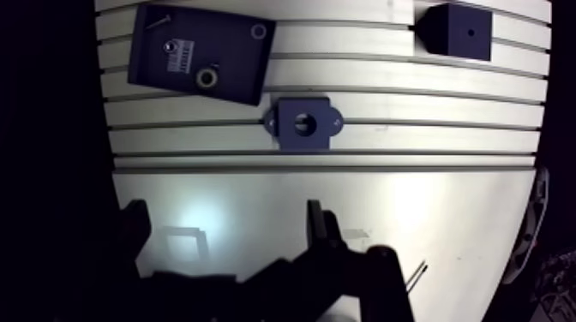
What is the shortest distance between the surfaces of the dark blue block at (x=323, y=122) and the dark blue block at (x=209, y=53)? 2.3 cm
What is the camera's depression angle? 72 degrees
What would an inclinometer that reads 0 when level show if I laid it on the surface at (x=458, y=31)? 2 degrees
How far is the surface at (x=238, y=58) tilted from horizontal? 3 degrees
